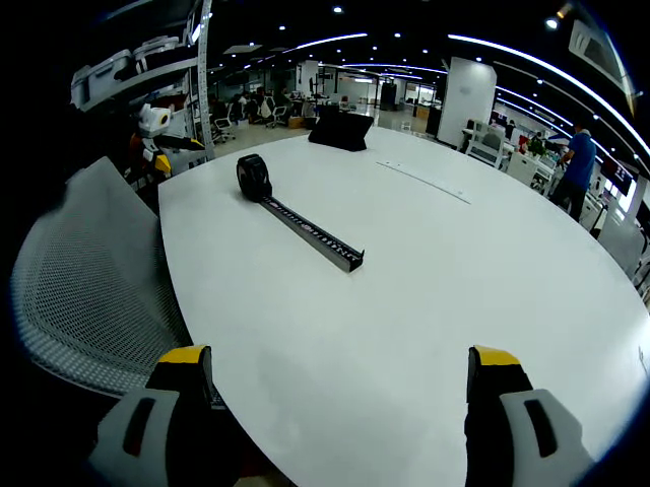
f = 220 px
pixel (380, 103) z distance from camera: 5.28 m
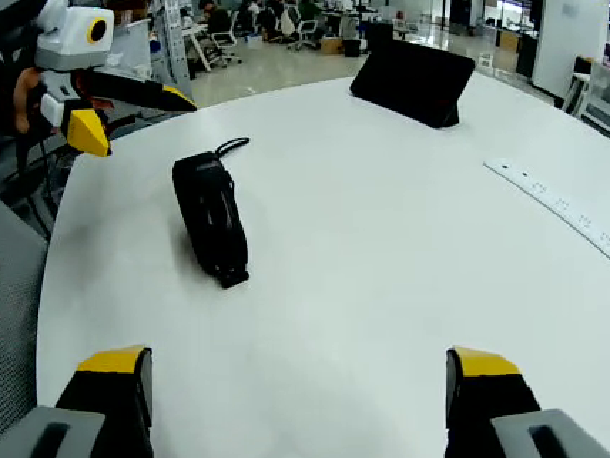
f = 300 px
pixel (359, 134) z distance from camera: 0.43 m
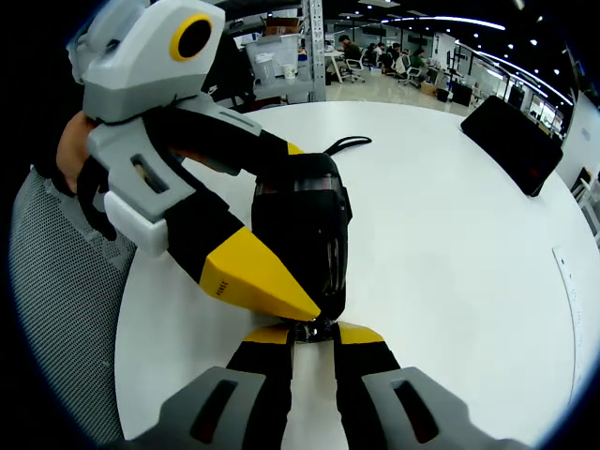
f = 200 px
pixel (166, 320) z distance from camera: 0.13 m
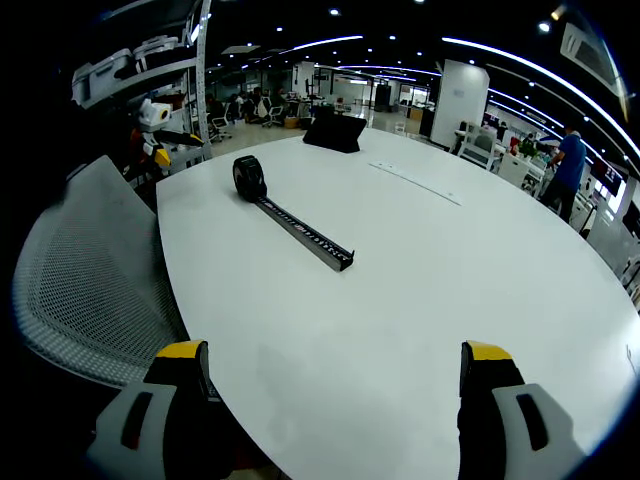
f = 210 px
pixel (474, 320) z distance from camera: 0.22 m
